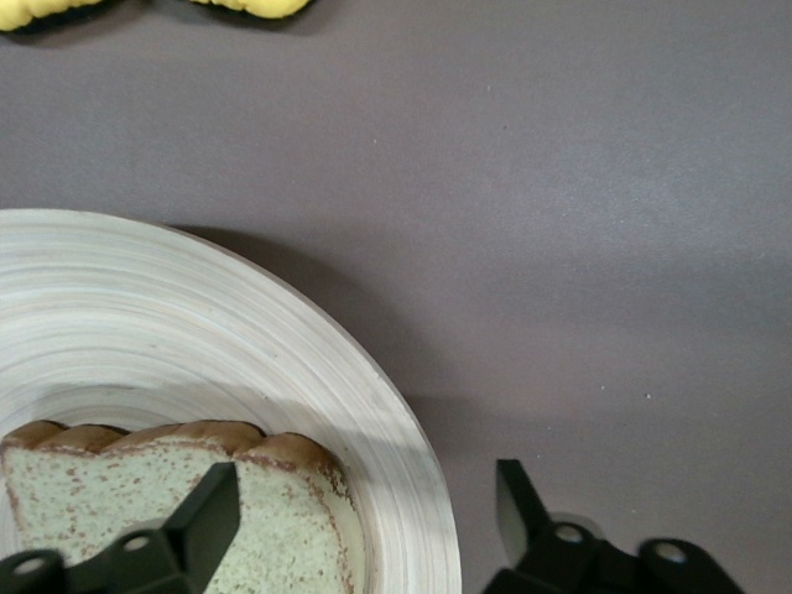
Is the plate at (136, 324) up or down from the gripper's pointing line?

up

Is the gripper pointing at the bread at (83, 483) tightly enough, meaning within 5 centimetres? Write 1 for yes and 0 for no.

0

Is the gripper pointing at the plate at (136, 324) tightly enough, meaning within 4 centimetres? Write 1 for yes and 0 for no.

0

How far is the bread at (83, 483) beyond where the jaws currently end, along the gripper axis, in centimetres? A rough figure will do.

2

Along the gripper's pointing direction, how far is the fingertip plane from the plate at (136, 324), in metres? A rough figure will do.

0.02

